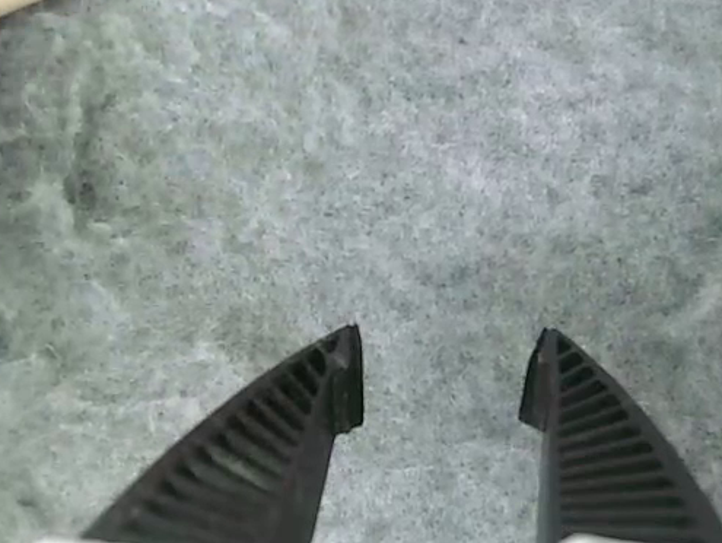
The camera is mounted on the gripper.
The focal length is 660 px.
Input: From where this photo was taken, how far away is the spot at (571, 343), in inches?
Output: The spot at (571, 343) sits about 5in away.
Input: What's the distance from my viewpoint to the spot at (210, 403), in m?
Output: It's about 0.17m away.
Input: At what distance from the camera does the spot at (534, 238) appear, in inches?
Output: Maybe 7in.
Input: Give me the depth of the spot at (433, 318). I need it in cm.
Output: Depth: 17cm.
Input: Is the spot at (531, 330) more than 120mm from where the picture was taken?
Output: Yes
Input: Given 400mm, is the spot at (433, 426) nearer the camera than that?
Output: Yes
